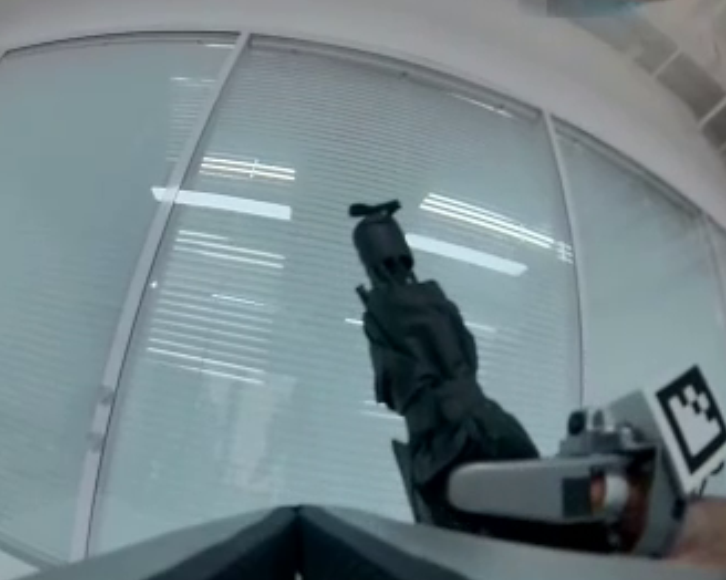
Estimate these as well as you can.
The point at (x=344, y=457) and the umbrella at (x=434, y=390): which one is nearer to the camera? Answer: umbrella at (x=434, y=390)
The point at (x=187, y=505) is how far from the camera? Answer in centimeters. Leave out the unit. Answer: 49.6
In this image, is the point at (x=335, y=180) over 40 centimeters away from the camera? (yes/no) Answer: Yes
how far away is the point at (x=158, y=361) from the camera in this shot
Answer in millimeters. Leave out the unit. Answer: 581
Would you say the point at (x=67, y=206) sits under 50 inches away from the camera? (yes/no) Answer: Yes
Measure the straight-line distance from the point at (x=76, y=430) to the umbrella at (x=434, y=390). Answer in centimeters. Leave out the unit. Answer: 70.1
